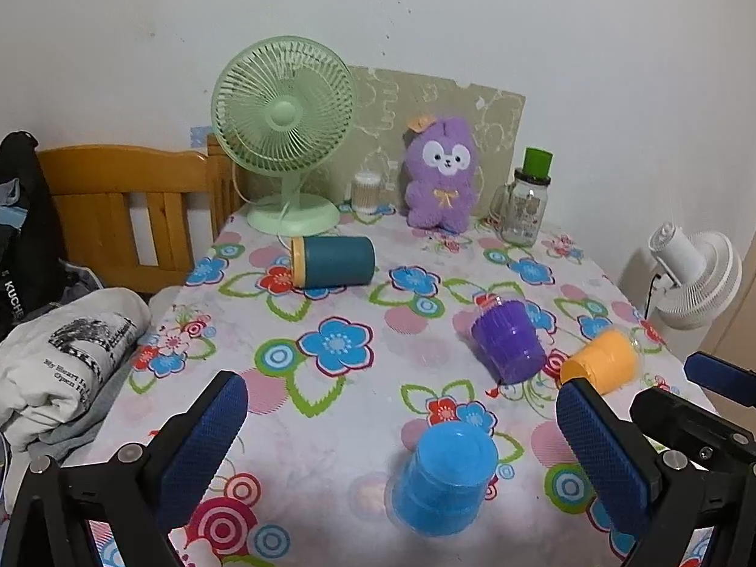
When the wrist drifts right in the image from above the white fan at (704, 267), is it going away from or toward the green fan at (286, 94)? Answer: away from
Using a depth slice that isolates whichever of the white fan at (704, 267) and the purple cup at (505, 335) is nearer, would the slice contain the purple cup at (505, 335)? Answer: yes
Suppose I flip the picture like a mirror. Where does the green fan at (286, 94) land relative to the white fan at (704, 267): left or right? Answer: right
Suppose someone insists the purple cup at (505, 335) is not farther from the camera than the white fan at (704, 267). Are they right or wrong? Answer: right
